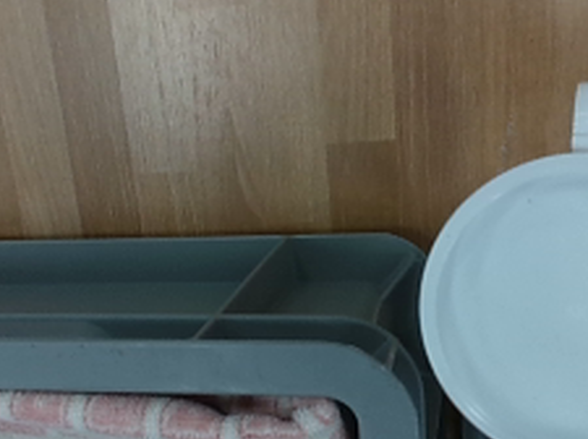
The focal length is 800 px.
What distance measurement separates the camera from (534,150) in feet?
0.953

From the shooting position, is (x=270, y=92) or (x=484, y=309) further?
(x=270, y=92)

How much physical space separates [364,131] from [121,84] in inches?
3.85

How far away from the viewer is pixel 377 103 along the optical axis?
11.78 inches

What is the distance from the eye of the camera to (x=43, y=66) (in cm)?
32.7

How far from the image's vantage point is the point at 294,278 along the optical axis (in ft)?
0.997

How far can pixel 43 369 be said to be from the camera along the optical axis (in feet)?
0.723

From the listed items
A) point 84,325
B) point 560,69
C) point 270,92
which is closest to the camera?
point 84,325

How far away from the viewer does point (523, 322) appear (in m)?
0.177

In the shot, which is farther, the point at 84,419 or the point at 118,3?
the point at 118,3

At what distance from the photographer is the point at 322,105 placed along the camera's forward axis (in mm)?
304

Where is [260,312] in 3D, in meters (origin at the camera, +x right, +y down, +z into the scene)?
(-0.011, 0.031, 0.262)

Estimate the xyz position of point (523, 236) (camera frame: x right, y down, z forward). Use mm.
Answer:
(52, 4, 179)

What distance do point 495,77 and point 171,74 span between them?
0.402ft

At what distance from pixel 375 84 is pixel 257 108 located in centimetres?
4.6

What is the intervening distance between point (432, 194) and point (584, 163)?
0.134m

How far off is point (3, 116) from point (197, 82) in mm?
85

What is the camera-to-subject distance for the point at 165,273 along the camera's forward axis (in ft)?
1.057

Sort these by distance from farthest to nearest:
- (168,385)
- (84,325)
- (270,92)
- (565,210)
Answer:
(270,92), (84,325), (168,385), (565,210)

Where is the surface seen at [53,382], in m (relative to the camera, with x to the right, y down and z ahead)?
(-0.066, 0.045, 0.221)

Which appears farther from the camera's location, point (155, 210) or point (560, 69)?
point (155, 210)

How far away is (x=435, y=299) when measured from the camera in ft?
0.588

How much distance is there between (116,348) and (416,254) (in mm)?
127
